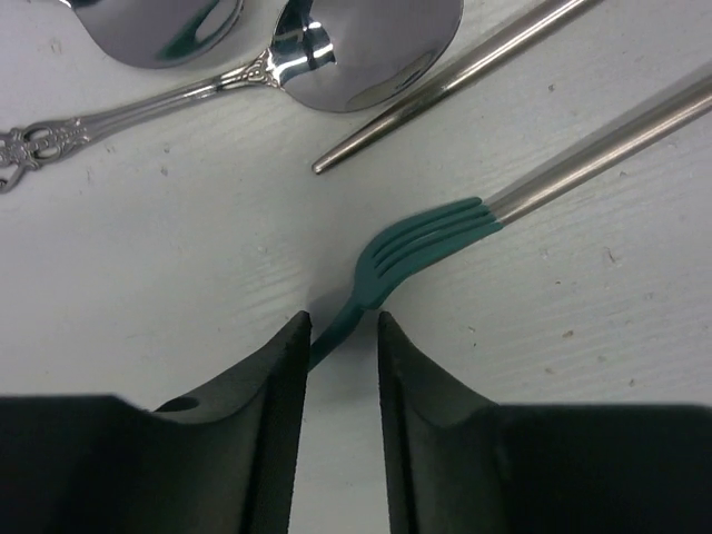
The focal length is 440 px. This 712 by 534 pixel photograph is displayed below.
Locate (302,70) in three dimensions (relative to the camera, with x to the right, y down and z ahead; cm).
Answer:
(-1.6, -5.3, 11.5)

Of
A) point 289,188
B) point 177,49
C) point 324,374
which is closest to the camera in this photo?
point 177,49

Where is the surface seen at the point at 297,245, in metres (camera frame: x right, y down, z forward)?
(-0.022, -0.008, 0.143)

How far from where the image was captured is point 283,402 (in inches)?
3.83

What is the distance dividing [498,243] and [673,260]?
56mm

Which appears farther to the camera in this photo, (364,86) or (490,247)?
(490,247)

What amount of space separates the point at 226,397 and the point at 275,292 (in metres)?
0.075

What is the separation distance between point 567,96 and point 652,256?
0.059m

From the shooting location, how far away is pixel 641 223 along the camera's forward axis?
13.4cm

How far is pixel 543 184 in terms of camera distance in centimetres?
13.1

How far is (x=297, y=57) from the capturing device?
4.48 inches

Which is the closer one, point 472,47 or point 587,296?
point 472,47

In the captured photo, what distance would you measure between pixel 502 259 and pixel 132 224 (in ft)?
0.403

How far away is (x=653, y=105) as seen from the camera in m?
0.122

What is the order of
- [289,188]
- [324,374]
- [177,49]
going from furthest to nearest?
[324,374] → [289,188] → [177,49]

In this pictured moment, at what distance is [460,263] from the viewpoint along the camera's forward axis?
14.2 centimetres

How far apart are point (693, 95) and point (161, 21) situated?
14.5 centimetres

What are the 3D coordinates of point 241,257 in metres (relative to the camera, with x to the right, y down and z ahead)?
(-0.041, -0.004, 0.146)

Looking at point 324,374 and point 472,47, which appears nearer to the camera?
point 472,47

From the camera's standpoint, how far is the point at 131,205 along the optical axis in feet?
0.465

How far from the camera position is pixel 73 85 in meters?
0.129

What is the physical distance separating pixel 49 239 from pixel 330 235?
3.86 inches

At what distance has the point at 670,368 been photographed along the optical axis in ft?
0.495
